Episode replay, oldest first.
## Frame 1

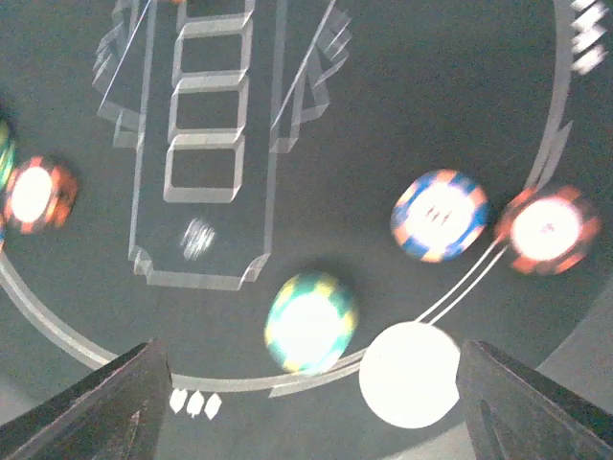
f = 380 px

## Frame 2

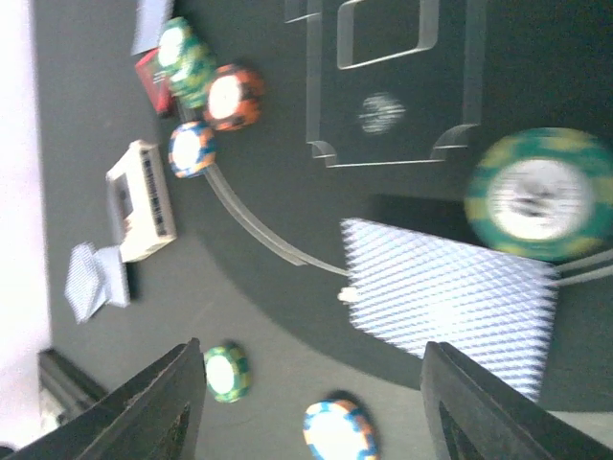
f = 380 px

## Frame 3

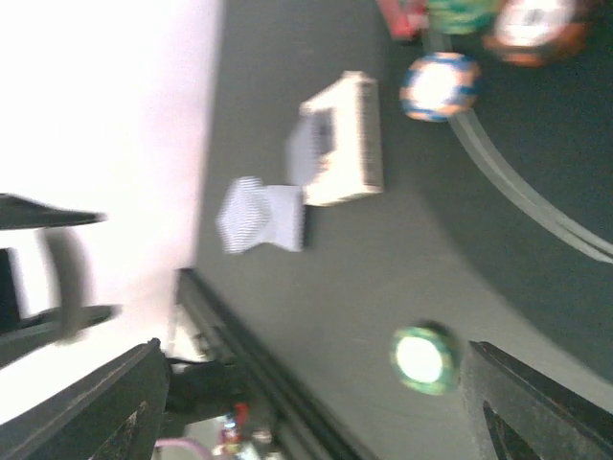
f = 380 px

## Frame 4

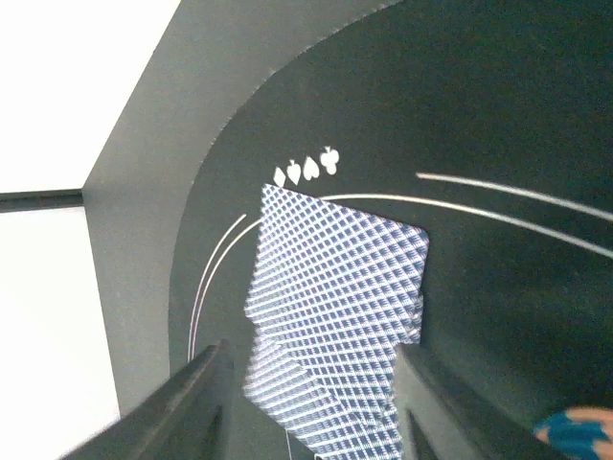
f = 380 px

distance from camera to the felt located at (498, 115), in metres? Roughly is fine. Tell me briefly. 0.08 metres, roughly.
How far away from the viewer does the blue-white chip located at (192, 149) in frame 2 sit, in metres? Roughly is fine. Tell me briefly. Roughly 0.27 metres from the viewpoint.
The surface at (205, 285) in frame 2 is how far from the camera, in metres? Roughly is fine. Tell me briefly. Approximately 0.29 metres.
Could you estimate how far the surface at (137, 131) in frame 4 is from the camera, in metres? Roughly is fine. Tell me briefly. About 0.31 metres.
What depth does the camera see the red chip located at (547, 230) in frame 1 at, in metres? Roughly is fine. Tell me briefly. Around 0.17 metres.
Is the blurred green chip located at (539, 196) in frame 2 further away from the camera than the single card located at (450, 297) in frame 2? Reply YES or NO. NO
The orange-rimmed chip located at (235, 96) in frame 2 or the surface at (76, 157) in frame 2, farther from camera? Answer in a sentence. I think the surface at (76, 157) in frame 2.
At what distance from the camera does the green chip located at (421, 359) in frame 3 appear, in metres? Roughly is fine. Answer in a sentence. It's 0.23 metres away.
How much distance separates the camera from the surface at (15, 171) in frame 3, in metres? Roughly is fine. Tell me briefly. About 0.55 metres.
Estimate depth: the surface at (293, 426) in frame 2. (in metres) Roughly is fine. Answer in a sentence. I'd estimate 0.24 metres.
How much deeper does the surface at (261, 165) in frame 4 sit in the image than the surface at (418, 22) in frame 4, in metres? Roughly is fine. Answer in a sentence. Depth difference is 0.07 metres.
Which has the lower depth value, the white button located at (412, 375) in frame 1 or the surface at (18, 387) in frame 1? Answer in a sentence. The white button located at (412, 375) in frame 1 is the nearer one.
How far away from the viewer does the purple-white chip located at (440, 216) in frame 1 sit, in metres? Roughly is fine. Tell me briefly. Close to 0.18 metres.
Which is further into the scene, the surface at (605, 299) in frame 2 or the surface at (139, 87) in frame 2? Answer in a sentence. My answer is the surface at (139, 87) in frame 2.
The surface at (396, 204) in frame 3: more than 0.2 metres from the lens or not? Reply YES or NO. YES
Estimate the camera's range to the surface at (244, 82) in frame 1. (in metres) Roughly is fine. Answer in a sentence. It's roughly 0.22 metres from the lens.
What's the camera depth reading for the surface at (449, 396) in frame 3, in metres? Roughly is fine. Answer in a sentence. The depth is 0.22 metres.
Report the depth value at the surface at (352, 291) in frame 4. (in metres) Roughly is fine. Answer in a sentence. That's 0.13 metres.
